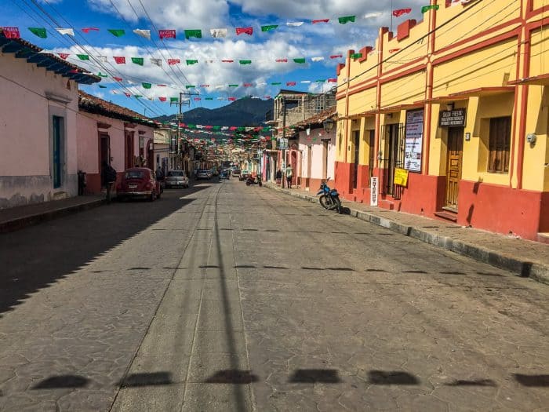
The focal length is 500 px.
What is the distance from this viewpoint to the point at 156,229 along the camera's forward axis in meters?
12.3

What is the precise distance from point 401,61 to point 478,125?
607cm

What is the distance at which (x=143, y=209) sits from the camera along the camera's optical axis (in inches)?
720

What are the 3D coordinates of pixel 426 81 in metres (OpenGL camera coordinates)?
(4.64, 3.81, -15.32)

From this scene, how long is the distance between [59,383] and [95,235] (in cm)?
827

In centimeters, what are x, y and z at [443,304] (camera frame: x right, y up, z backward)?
(204, -118, -605)

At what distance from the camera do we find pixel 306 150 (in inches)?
1420

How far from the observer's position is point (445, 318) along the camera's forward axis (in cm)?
548

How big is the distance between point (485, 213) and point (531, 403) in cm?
891

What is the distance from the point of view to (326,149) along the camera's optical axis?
101ft

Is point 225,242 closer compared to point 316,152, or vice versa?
point 225,242

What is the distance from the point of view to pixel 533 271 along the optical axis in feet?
25.6

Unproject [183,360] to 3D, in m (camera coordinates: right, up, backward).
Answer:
(-0.75, -1.27, -4.13)

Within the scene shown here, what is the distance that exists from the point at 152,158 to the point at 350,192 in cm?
2456

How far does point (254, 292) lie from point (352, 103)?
18.8 metres

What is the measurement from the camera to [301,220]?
49.3ft

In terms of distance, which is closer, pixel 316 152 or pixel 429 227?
pixel 429 227

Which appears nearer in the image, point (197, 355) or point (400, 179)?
point (197, 355)

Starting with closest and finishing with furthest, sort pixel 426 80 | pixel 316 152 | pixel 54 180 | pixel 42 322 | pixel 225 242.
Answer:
1. pixel 42 322
2. pixel 225 242
3. pixel 426 80
4. pixel 54 180
5. pixel 316 152

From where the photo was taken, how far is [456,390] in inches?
146

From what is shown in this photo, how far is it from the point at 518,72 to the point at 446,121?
10.9 ft

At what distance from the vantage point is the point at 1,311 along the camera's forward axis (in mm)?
5445

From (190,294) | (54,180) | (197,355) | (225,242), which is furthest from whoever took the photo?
(54,180)
